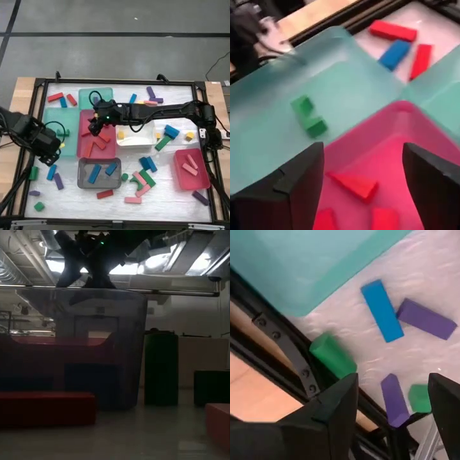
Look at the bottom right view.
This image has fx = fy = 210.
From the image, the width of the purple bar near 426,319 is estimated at 2.6 cm.
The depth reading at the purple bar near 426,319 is 25.3 cm.
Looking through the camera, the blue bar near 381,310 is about 23.9 cm away.
